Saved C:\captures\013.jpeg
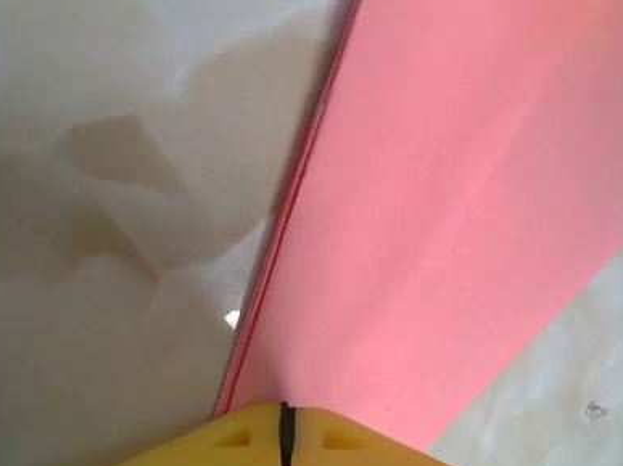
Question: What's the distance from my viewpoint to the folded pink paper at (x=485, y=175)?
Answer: The folded pink paper at (x=485, y=175) lies at roughly 11.2 cm from the camera.

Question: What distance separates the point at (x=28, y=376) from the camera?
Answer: Along the camera's viewing axis, the point at (x=28, y=376) is 7.0 cm out.

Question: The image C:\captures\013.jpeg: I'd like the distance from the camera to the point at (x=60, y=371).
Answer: The estimated depth of the point at (x=60, y=371) from the camera is 7.3 cm.

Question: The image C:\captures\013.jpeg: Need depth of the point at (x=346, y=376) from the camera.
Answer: Along the camera's viewing axis, the point at (x=346, y=376) is 10.2 cm out.

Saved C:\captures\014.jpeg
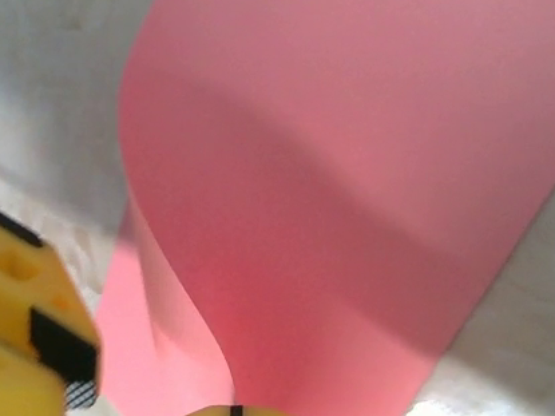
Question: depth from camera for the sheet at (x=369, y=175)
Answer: Seen from the camera, the sheet at (x=369, y=175) lies at a depth of 11.4 cm.

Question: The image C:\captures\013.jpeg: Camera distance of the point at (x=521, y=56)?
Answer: The distance from the camera to the point at (x=521, y=56) is 10.9 cm.

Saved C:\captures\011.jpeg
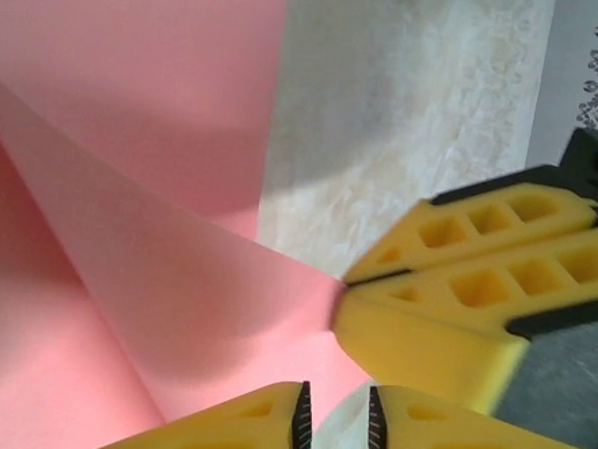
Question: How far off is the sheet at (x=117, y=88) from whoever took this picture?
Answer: The camera is separated from the sheet at (x=117, y=88) by 10.2 cm.

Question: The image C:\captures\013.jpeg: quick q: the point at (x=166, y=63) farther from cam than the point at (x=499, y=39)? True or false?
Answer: False

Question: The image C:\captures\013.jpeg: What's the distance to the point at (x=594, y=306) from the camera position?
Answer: Measured from the camera, the point at (x=594, y=306) is 15.0 cm away.

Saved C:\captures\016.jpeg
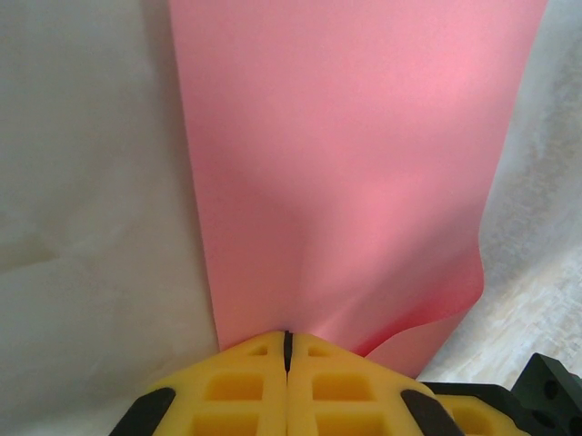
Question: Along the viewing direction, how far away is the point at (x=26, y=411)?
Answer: The range from the camera to the point at (x=26, y=411) is 6.4 cm.

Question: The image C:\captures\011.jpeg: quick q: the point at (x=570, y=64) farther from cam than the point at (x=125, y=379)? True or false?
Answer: True

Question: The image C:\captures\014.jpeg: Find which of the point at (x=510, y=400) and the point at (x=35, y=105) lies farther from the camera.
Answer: Seen from the camera, of the point at (x=510, y=400) and the point at (x=35, y=105) the further one is the point at (x=35, y=105).

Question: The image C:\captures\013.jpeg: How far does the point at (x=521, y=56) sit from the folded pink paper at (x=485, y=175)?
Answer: The actual distance between the folded pink paper at (x=485, y=175) and the point at (x=521, y=56) is close to 2.1 cm.

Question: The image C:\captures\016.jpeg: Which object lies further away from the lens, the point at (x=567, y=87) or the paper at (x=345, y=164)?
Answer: Looking at the point at (x=567, y=87) and the paper at (x=345, y=164), the one further back is the point at (x=567, y=87).

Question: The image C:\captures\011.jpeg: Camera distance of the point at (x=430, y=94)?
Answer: The distance from the camera to the point at (x=430, y=94) is 25.2 cm.

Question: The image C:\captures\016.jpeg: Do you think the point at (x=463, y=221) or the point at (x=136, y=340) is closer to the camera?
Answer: Between the point at (x=136, y=340) and the point at (x=463, y=221), the nearer to the camera turns out to be the point at (x=136, y=340).

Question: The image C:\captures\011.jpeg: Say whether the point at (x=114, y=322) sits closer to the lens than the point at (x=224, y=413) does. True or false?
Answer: False

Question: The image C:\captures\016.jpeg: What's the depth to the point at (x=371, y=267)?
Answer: From the lens, the point at (x=371, y=267) is about 9.9 cm away.

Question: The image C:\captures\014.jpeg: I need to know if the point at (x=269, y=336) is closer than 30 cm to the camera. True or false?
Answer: True

